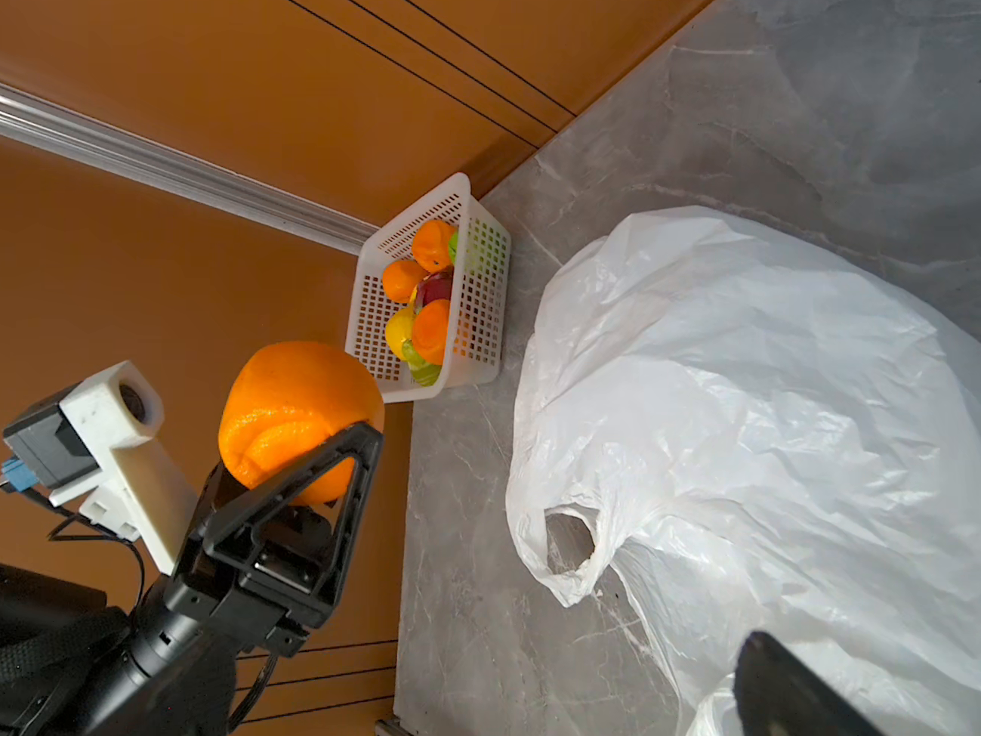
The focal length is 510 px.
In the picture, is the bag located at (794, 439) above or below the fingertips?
above

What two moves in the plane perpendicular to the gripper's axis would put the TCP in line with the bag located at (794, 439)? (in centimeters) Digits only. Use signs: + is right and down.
14.6, 4.5

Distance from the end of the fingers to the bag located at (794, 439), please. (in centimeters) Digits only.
20.1

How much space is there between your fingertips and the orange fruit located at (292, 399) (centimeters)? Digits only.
15.8

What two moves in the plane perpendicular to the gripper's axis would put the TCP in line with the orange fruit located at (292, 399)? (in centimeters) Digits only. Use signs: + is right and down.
-8.1, 2.5

